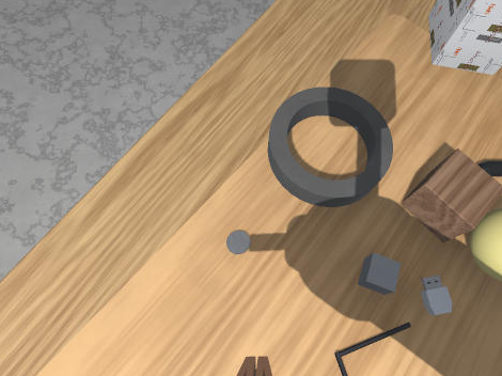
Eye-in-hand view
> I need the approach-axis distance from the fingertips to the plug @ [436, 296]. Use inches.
5.4 inches
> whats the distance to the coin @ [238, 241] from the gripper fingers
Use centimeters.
15.9 centimeters
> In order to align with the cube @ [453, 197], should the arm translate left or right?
right
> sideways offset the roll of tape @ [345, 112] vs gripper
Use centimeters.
6.4 centimeters right
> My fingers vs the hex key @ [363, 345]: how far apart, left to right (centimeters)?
6.5 centimeters right
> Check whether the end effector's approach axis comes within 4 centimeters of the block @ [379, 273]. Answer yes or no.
no
